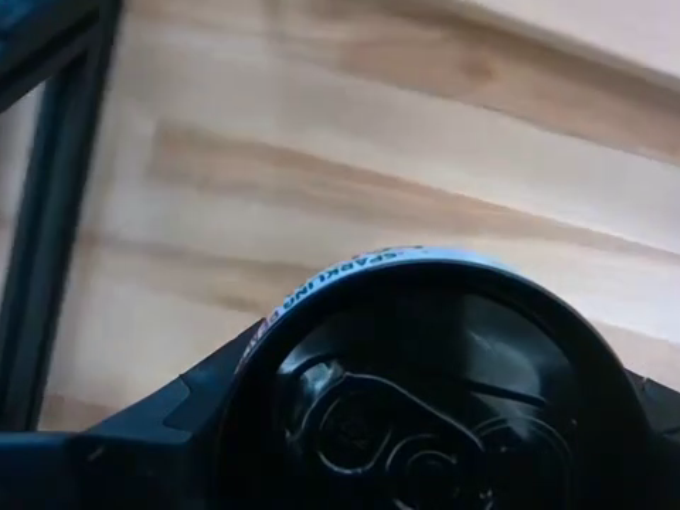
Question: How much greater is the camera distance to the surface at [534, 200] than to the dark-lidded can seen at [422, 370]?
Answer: 162 mm.

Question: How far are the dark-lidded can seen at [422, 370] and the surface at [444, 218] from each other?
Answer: 174 mm.

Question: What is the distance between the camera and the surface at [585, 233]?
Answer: 236 mm.

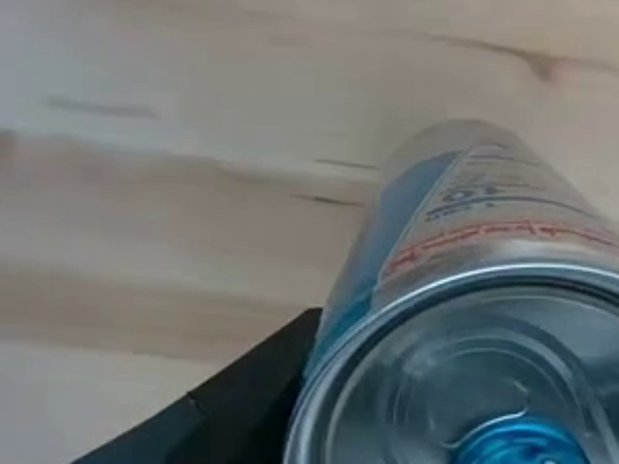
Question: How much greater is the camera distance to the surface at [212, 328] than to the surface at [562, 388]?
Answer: 173 mm.

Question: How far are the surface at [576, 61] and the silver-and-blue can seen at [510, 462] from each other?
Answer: 148 mm.

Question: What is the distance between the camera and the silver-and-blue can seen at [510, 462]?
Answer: 68 mm.

